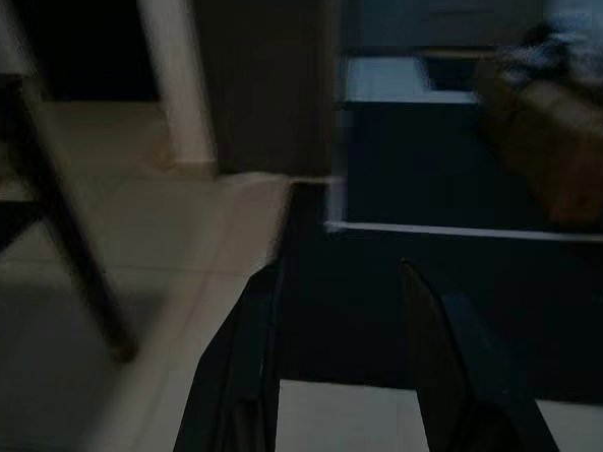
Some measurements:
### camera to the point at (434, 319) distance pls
8.3 centimetres.

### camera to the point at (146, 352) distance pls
96.0 centimetres.

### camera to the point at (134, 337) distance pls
99.7 centimetres.

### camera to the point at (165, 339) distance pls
98.7 centimetres.

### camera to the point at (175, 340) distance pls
98.3 centimetres.

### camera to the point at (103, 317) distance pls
86.9 centimetres.

